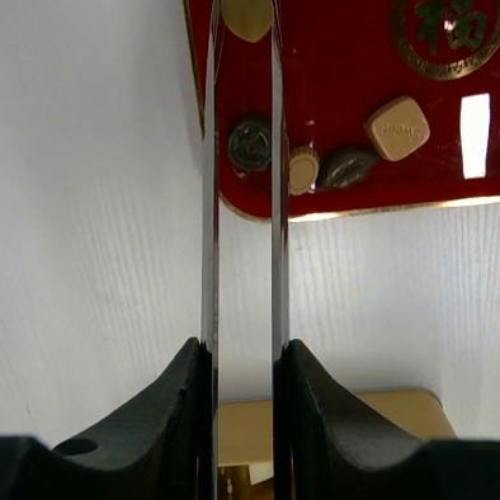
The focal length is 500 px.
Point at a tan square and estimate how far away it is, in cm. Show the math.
Location: (397, 127)
Endpoints: (373, 143), (424, 114)
Apparent span = √((424 − 373)² + (143 − 114)²) = 59 px
True span ≈ 2.7 cm
Depth = focal length × true span ÷ apparent span = 500 × 2.7 ÷ 59 = 22.9 cm
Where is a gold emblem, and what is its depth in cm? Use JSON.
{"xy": [451, 28], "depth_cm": 23.0}
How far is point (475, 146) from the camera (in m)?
0.25
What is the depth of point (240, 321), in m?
0.29
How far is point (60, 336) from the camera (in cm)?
30.1
